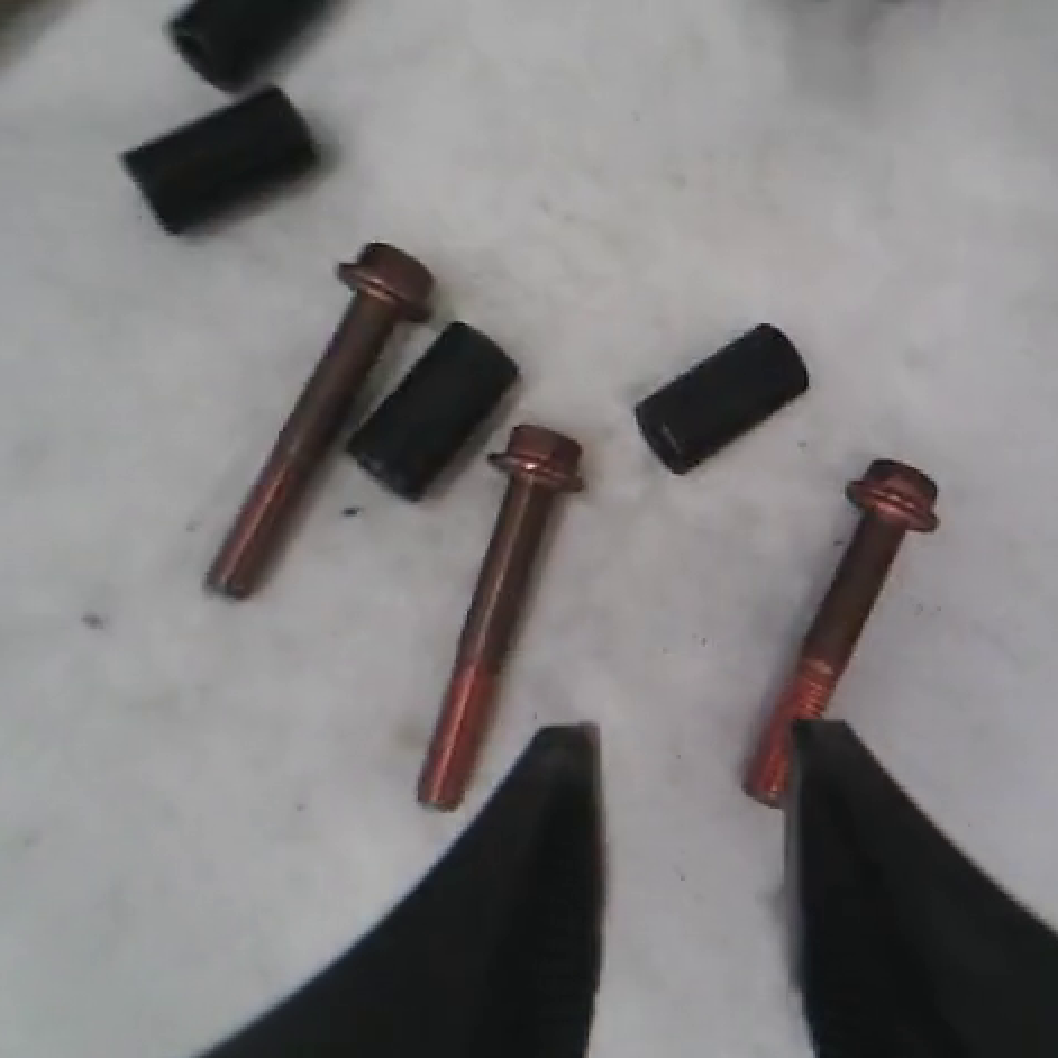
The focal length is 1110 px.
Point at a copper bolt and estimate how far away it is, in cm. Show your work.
Location: (897, 495)
Opposite edges: (764, 728), (913, 469)
Size in pixels = √((913 − 764)² + (728 − 469)²) = 299 px
True size ≈ 6.4 cm
Distance from the camera = focal length × true size / size in pixels = 1110 × 6.4 / 299 = 23.8 cm
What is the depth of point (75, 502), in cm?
21.9
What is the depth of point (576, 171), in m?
0.255
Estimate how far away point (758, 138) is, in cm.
26.5
